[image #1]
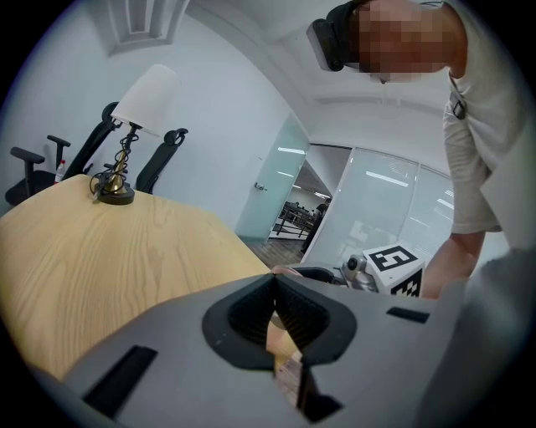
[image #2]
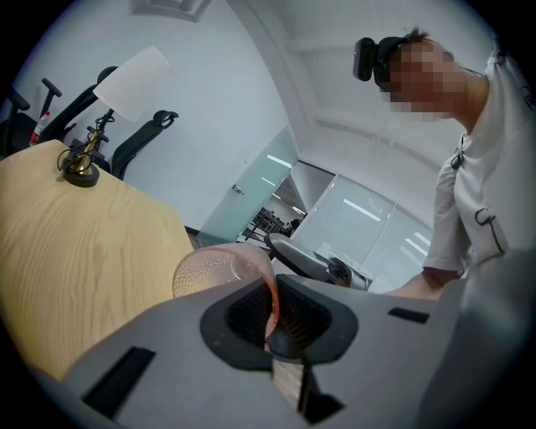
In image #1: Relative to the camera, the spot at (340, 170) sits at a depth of 3.08 metres.
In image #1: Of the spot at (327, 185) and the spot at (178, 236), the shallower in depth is the spot at (178, 236).
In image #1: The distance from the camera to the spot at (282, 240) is 3.46 metres.
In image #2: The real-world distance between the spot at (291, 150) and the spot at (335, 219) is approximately 1.54 metres.
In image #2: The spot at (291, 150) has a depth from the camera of 2.33 metres.
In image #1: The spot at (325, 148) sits 2.51 metres from the camera.
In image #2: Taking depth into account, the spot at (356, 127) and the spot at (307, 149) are 1.11 metres apart.
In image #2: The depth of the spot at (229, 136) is 1.43 metres.
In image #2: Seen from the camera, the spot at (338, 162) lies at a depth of 2.20 metres.
